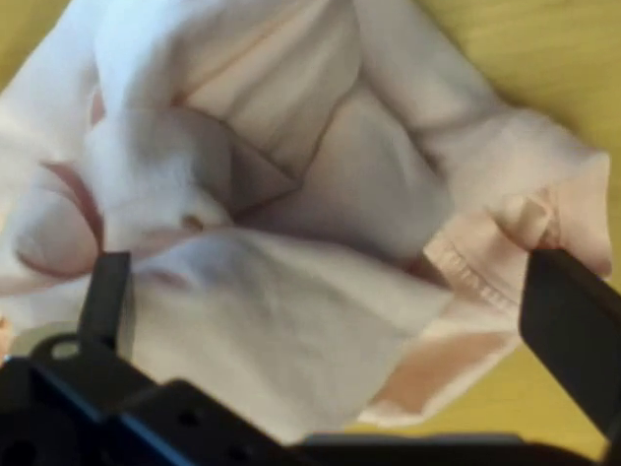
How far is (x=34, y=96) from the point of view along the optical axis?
20.8cm

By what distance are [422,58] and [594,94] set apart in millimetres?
61

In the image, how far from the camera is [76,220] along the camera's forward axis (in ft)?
0.599

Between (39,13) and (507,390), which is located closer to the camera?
(39,13)

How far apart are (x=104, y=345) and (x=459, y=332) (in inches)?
6.69

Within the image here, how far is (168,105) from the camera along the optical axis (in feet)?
0.597

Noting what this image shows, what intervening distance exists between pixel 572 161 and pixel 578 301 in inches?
3.99

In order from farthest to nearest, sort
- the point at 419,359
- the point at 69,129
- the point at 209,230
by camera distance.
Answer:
the point at 419,359, the point at 69,129, the point at 209,230

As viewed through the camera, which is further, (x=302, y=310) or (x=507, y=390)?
(x=507, y=390)

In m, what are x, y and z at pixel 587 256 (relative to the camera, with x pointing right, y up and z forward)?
(0.089, -0.007, 0.254)

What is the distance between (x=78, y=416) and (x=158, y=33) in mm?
109

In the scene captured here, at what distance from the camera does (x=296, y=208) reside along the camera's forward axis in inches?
7.95

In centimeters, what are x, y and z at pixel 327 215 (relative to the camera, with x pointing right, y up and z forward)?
(0.4, 0.5, 20.3)

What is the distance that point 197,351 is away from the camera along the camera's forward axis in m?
0.164

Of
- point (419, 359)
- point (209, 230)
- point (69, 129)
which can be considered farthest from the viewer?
point (419, 359)

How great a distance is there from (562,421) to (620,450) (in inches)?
9.23

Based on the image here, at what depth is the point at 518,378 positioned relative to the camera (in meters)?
0.301

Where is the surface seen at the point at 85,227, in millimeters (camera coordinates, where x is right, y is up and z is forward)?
(-59, 1, 183)

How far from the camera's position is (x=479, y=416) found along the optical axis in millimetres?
307

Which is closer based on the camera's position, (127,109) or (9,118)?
(127,109)

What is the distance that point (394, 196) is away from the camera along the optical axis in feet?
0.690

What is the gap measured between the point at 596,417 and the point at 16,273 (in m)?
0.132

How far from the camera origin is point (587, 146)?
9.52 inches
